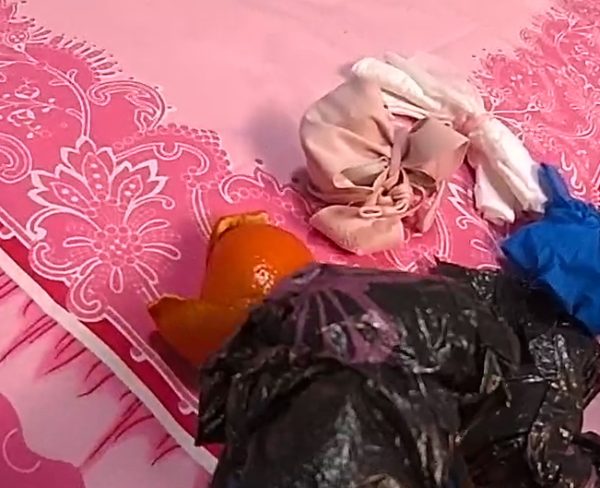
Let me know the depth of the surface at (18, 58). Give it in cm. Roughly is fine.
about 28 cm
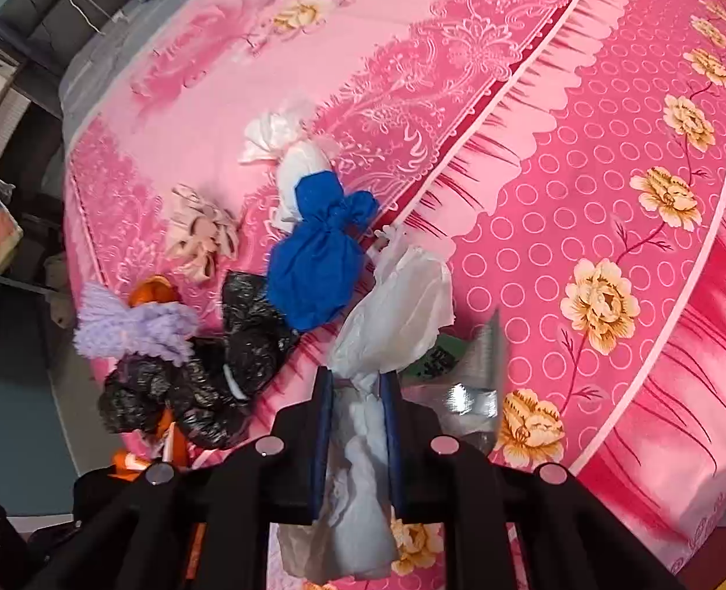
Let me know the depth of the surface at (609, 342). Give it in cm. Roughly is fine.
about 16 cm
